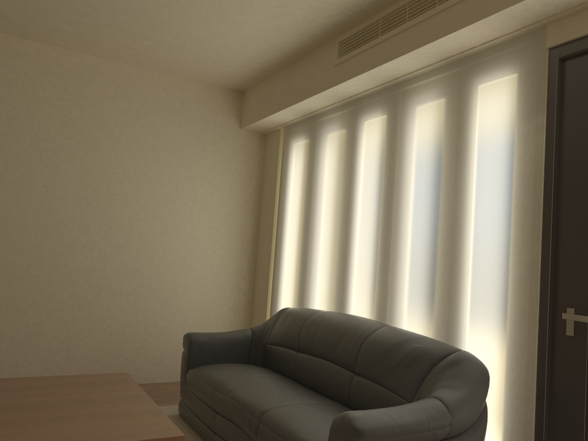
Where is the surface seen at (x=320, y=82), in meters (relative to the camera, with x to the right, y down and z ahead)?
(0.21, -1.10, 4.04)

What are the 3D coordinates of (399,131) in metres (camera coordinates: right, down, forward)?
(0.74, -0.62, 3.58)

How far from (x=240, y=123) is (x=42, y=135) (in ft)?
6.25

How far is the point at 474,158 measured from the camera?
2.98m

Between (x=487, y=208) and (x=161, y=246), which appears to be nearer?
(x=487, y=208)

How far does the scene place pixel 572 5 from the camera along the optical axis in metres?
2.46

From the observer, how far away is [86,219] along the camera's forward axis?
4611 millimetres

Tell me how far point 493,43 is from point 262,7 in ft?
5.13

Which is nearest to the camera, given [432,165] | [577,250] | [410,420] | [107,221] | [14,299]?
[410,420]

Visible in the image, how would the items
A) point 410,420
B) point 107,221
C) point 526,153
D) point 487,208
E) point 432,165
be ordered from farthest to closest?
point 107,221, point 432,165, point 487,208, point 526,153, point 410,420

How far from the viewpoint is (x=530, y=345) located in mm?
2548

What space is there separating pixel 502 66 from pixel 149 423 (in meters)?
2.63

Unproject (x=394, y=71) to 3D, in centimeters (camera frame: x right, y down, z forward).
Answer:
(69, -101, 347)

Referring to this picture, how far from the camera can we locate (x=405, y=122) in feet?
11.6

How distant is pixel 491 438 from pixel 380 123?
7.23 feet

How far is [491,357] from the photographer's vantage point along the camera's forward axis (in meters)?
2.74

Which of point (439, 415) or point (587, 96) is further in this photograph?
point (587, 96)

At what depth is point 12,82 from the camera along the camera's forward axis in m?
4.35

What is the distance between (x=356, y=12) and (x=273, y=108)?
4.67 feet

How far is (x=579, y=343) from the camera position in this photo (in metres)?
2.38

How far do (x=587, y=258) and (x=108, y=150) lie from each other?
13.0ft

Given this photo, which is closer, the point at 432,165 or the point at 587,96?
the point at 587,96

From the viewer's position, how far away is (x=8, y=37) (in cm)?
434
